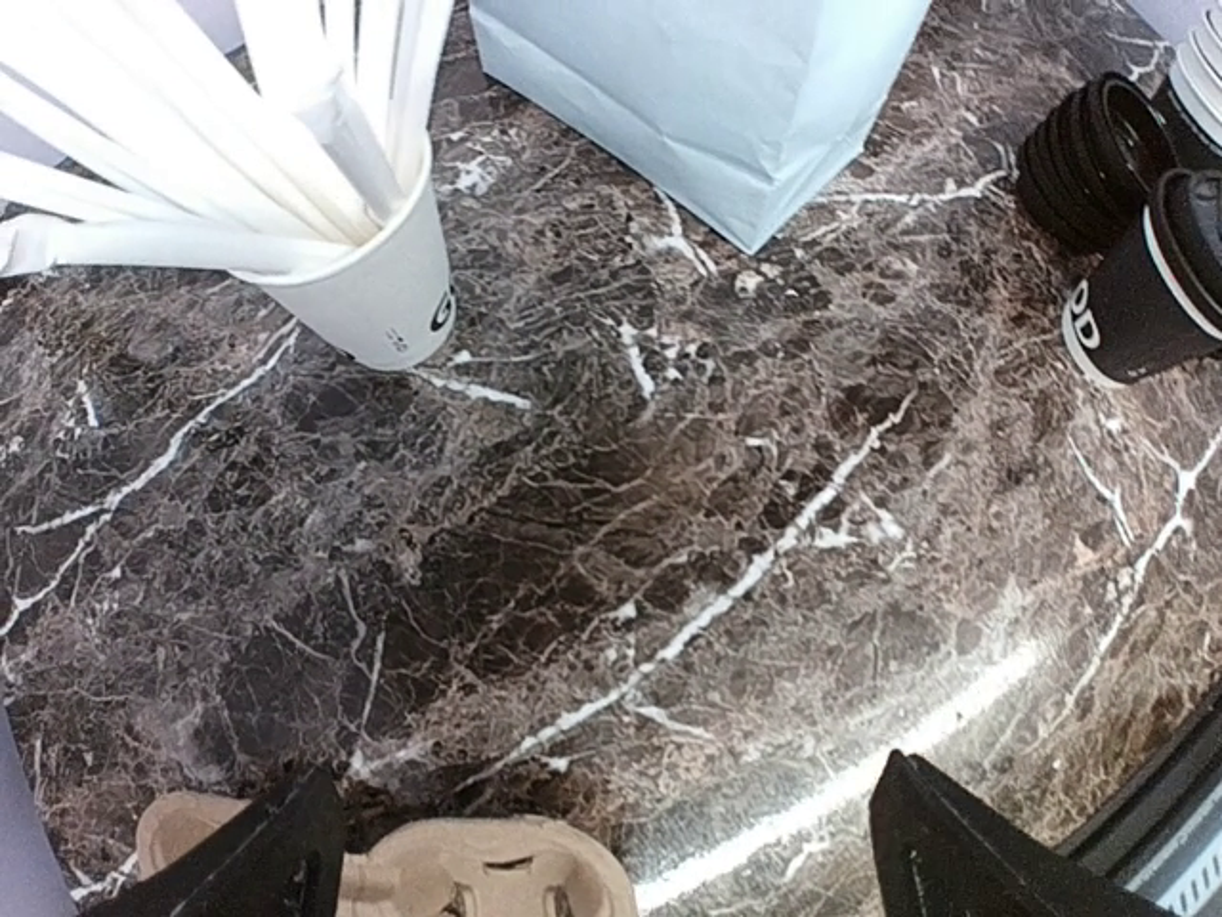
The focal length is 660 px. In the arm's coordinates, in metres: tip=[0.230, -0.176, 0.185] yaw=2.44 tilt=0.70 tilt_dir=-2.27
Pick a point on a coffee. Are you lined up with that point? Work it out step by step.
Coffee: pixel (1150, 285)
Spot straight below the gripper: (609, 709)
Gap right in the picture ≈ 0.250 m
Gap up in the picture ≈ 0.161 m
Picture right, in the arm's axes = (cos(yaw), sin(yaw)) = (cos(2.44), sin(2.44)) = (-0.764, 0.645)
Picture up, in the arm's axes = (-sin(yaw), cos(yaw)) = (-0.645, -0.764)
Move = gap right × picture right + gap up × picture up = 0.250 × (-0.764, 0.645) + 0.161 × (-0.645, -0.764) = (-0.295, 0.038) m
Goal = tip + move = (0.230, -0.176) + (-0.295, 0.038) = (-0.065, -0.138) m
Distance to move = √((-0.295)² + 0.038²) = 0.297 m
Lined up (within 0.02 m)? 0.297 ≥ 0.02, so no
